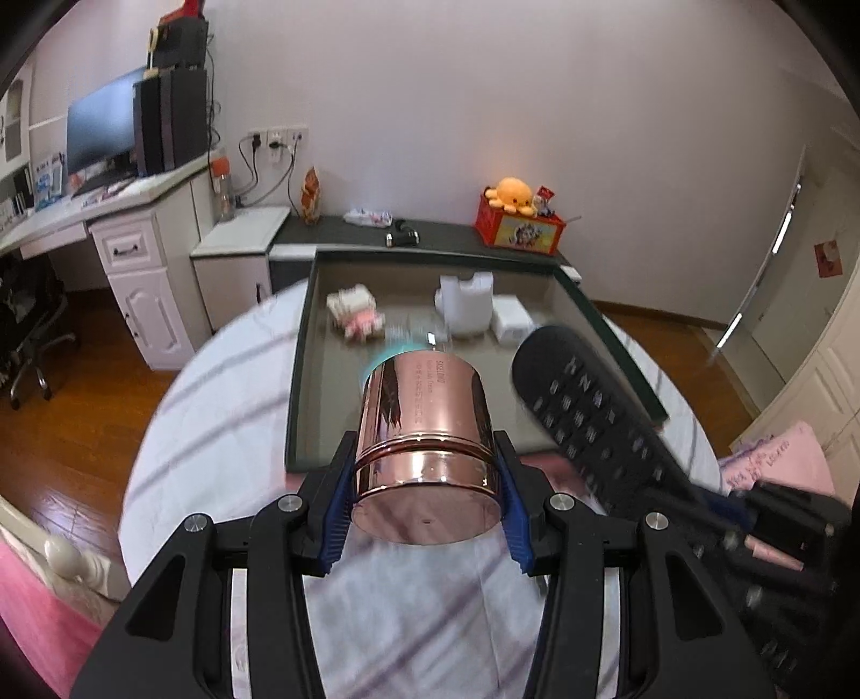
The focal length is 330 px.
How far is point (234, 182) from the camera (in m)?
1.076
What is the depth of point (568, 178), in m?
1.261
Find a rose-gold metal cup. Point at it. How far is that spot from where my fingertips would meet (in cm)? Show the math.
Where the fingertips would meet: at (421, 440), depth ≈ 13.1 cm
Rose-gold metal cup: at (425, 466), depth ≈ 7.9 cm
Ahead = object depth − fingertip depth = 7.9 − 13.1 = -5.2 cm
Right of the fingertips ≈ 0.1 cm
Down from the fingertips ≈ -0.7 cm
Total distance = √(ahead² + right² + down²) = √((-5.2)² + 0.1² + (-0.7)²) = 5.2 cm
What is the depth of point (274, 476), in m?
0.197
